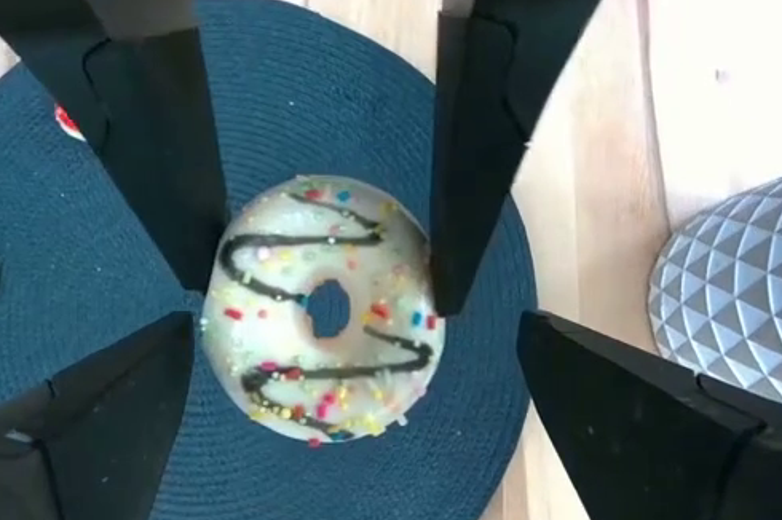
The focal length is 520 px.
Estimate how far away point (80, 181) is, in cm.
31.3
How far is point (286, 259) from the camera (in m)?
0.093
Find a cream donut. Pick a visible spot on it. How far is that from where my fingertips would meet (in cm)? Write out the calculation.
Where the fingertips would meet: pixel (369, 339), depth: about 10.9 cm
Cream donut: pixel (324, 230), depth: about 9.3 cm
Forward = object depth - fingertip depth = 9.3 - 10.9 = -1.6 cm
Right of the fingertips: about -1.0 cm
Down from the fingertips: about -2.2 cm
Total distance = sqrt(forward^2 + right^2 + down^2) = sqrt((-1.6)^2 + (-1.0)^2 + (-2.2)^2) = 2.9 cm
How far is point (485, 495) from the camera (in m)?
0.272
